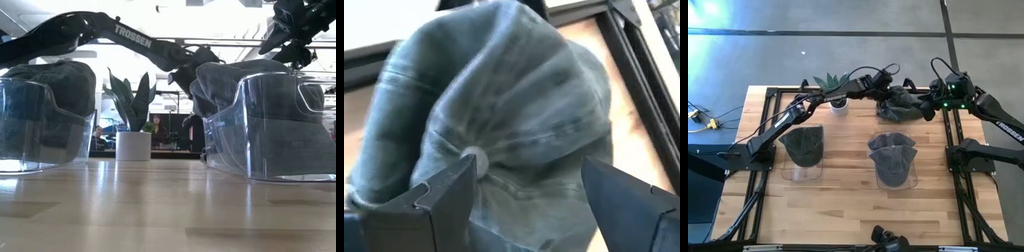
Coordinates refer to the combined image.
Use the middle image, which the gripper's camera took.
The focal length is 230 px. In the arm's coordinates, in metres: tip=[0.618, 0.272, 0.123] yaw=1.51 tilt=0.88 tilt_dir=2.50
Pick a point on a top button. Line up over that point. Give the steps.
Top button: at (482, 164)
Spot straight below the gripper: (506, 174)
Error right in the picture ~ -0.019 m
Error up in the picture ~ 0.003 m
Picture right, in the arm's axes = (cos(yaw), sin(yaw)) = (cos(1.51), sin(1.51)) = (0.061, 0.998)
Picture up, in the arm's axes = (-sin(yaw), cos(yaw)) = (-0.998, 0.061)
Move = error right * picture right + error up * picture up = -0.019 * (0.061, 0.998) + 0.003 * (-0.998, 0.061) = (-0.004, -0.019) m
Target = tip + move = (0.618, 0.272) + (-0.004, -0.019) = (0.614, 0.253) m
Distance to move = sqrt((-0.004)**2 + (-0.019)**2) = 0.019 m
Lined up before moving (within 0.02 m)? 0.019 < 0.02, so yes
